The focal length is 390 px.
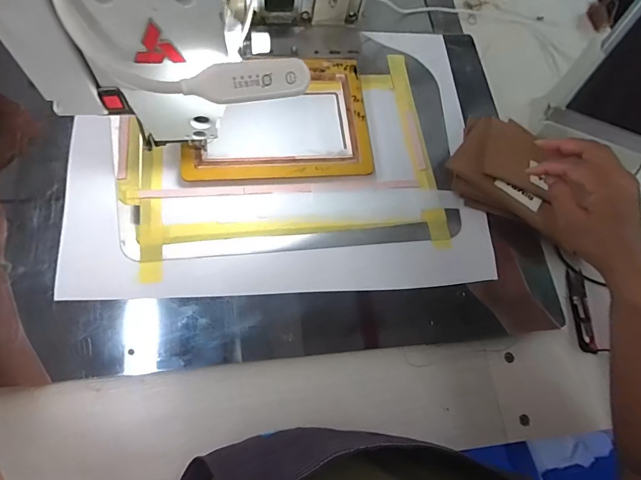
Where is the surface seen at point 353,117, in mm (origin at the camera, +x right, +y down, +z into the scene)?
(42, -156, 510)

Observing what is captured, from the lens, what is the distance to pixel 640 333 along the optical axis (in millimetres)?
382

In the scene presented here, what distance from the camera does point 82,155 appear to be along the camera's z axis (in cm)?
45.4

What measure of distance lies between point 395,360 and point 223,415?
0.194 meters

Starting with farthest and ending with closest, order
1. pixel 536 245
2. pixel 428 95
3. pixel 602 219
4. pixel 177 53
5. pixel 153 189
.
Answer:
pixel 428 95
pixel 536 245
pixel 153 189
pixel 602 219
pixel 177 53

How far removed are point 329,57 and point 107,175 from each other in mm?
317

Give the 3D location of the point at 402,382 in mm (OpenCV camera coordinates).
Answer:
(89, 157, 433)

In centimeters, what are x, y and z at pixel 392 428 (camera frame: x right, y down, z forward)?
(7.6, 19.9, 41.4)

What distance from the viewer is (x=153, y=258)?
425mm

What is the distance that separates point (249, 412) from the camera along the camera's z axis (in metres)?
0.404

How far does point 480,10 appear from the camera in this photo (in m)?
0.673

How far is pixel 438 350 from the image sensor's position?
17.86 inches

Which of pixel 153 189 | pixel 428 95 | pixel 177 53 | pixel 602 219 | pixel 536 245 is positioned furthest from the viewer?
pixel 428 95

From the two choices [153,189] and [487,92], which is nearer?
[153,189]

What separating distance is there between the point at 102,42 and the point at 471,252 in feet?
1.391

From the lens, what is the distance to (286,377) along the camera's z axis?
420 mm

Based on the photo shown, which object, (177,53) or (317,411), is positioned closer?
(177,53)

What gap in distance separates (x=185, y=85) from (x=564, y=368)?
0.512m

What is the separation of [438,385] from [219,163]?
355 mm

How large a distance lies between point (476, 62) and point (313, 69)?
25.5 centimetres

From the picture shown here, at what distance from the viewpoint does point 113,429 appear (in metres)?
0.373

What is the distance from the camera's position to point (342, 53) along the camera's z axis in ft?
1.737

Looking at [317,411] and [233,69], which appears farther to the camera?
[317,411]
